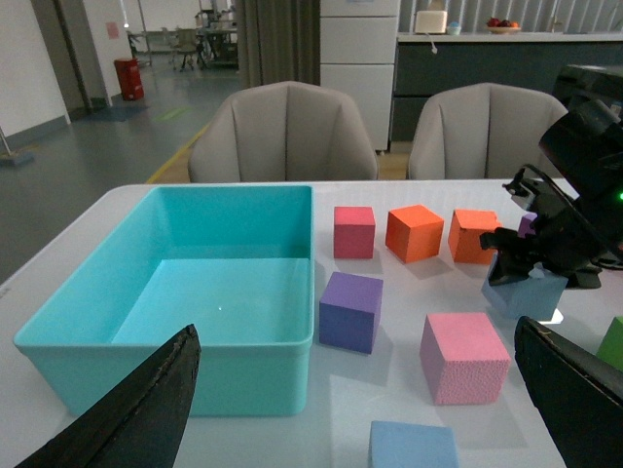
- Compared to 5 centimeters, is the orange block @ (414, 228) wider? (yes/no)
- Yes.
